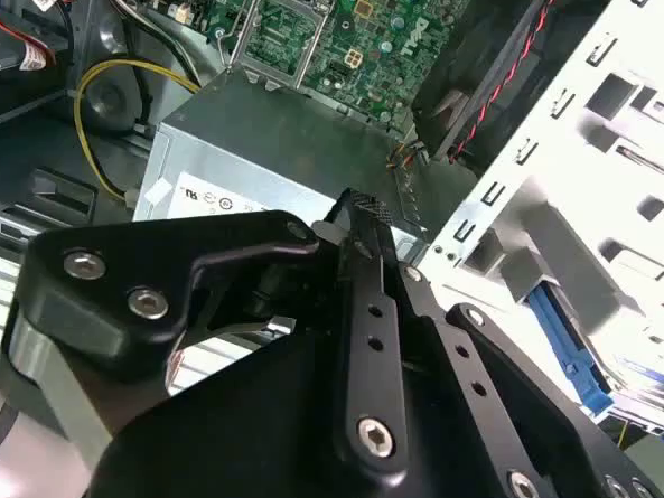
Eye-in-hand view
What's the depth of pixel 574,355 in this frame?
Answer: 31.8 cm
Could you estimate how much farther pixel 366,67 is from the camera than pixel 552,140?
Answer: 13.5 cm
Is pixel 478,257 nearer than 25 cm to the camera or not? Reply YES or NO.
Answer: NO
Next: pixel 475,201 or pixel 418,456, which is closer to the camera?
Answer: pixel 418,456
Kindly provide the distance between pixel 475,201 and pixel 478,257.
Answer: 19.2 cm
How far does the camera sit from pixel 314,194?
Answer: 21.6 cm
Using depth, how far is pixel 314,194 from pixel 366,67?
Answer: 14.6 cm
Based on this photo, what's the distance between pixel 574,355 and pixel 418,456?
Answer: 29.5 cm
